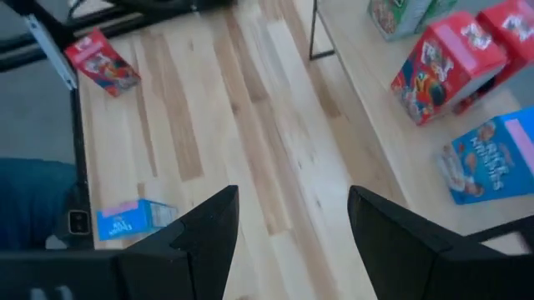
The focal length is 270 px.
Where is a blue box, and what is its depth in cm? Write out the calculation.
Location: (486, 159)
Edges: (484, 124), (496, 198)
Size in the image = sqrt((496 - 484)**2 + (198 - 124)**2) = 75 px
Physical size ~ 7.6 cm
Distance = focal length * physical size / size in the image = 270 * 7.6 / 75 = 27.4 cm
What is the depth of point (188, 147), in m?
0.54
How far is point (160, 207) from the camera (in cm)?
43.9
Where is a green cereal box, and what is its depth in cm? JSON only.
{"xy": [397, 15], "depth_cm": 36.3}
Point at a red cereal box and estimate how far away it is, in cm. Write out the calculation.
Location: (92, 54)
Edges: (89, 76), (117, 52)
Size in the image = sqrt((117 - 89)**2 + (76 - 52)**2) = 37 px
Physical size ~ 7.0 cm
Distance = focal length * physical size / size in the image = 270 * 7.0 / 37 = 51.1 cm
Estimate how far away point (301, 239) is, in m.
0.47
